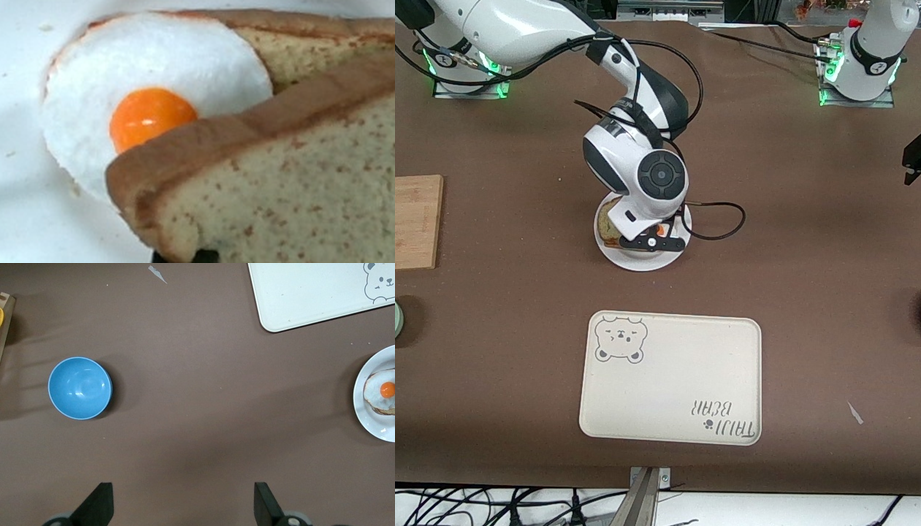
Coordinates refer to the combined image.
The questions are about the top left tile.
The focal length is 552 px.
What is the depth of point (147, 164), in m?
0.15
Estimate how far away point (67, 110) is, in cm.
21.3
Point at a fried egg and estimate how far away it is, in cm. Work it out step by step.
Pixel: (157, 88)
Edge pixels: (49, 148), (229, 29)
Size in pixels = sqrt((229 - 49)^2 + (148 - 29)^2) = 216 px
Physical size ≈ 8.7 cm
Depth = focal length * physical size / size in pixels = 552 * 8.7 / 216 = 22.2 cm
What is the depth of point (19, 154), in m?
0.23
